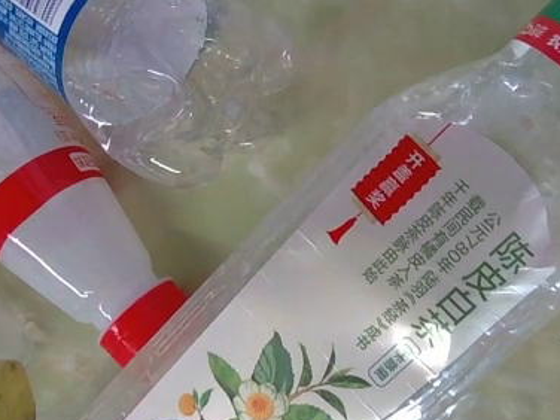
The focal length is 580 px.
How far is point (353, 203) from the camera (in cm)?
12.5
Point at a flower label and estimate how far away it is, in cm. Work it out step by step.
Pixel: (413, 258)
Edges: (263, 265), (394, 410)
Size in pixels = sqrt((394 - 263)**2 + (410 - 265)**2) = 195 px
Real size ~ 4.2 cm
Distance = focal length * real size / size in pixels = 580 * 4.2 / 195 = 12.5 cm
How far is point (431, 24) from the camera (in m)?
0.182
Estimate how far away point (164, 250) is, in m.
0.212
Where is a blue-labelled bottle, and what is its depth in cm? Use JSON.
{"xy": [155, 46], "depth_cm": 15.8}
